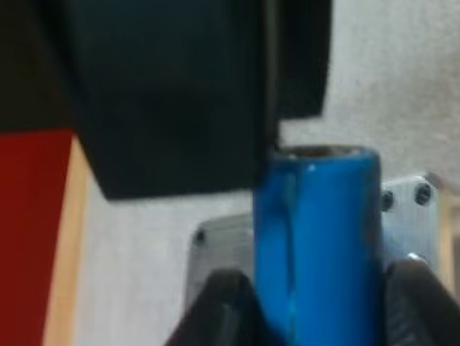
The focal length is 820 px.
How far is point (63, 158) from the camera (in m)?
1.09
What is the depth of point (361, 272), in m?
0.09
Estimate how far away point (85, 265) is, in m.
0.68
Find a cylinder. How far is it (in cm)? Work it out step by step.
Pixel: (318, 263)
Edges: (254, 265), (379, 263)
Size in pixels = √((379 - 254)² + (265 - 263)²) = 125 px
Actual size ≈ 1.4 cm
Depth = focal length × actual size / size in pixels = 820 × 1.4 / 125 = 9.2 cm
